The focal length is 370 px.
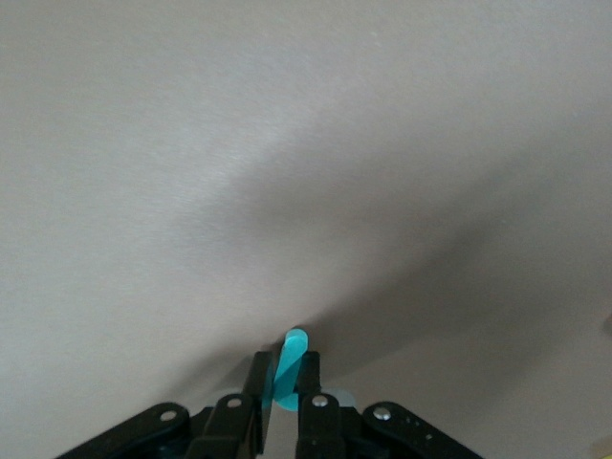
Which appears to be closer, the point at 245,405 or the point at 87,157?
the point at 245,405

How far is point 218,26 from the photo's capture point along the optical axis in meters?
0.146

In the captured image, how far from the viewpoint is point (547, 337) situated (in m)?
0.163

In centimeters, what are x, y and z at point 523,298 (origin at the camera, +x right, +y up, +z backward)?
(9.4, -2.8, -16.1)

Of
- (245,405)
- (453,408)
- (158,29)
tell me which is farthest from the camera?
(453,408)

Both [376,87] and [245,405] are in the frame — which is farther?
[376,87]

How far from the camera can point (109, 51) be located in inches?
5.80

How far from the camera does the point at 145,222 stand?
0.511ft

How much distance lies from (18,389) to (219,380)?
0.090m

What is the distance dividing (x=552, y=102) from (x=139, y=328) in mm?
199

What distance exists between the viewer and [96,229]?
0.156 m

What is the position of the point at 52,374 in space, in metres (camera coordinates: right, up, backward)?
(-0.115, -0.063, -0.164)

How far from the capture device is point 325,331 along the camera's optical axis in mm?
162

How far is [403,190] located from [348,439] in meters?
0.095

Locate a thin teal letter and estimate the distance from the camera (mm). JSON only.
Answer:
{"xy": [290, 368], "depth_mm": 152}

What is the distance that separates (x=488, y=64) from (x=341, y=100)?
6.1cm

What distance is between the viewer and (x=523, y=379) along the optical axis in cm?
16.5

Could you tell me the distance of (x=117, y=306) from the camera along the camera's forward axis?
160mm
